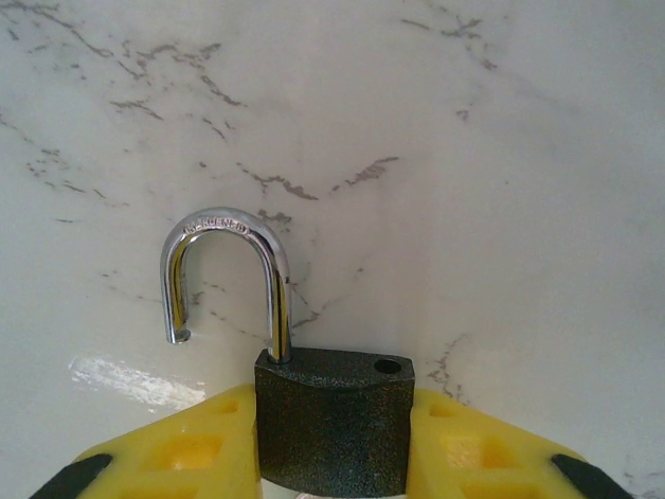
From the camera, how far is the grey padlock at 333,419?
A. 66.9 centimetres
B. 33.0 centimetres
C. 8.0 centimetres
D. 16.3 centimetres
C

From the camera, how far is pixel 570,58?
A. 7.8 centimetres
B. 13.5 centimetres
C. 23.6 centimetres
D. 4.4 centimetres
A

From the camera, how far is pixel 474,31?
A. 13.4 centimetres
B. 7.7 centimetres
B

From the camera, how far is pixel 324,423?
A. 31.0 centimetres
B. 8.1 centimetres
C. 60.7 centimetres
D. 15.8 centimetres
B

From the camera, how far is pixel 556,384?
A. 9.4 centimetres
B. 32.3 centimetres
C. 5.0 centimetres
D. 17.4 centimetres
A

